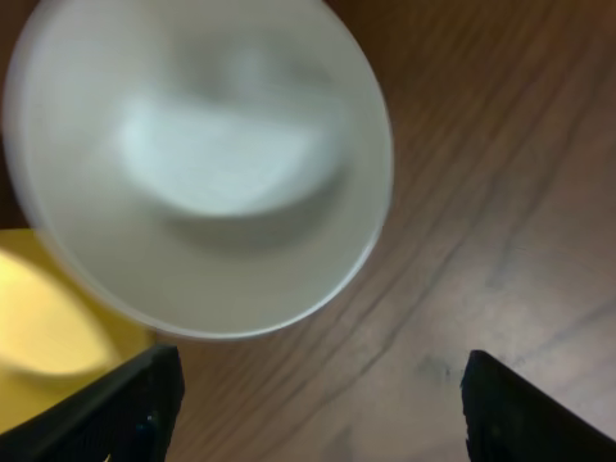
Q1. Work out how far left or right the pale round cup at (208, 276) is from the claw.
Options: 5cm to the left | 5cm to the right
A1. 5cm to the left

Q2. How far to go forward till I'm level with the pale round cup?
Options: 6cm | 8cm
A2. 8cm

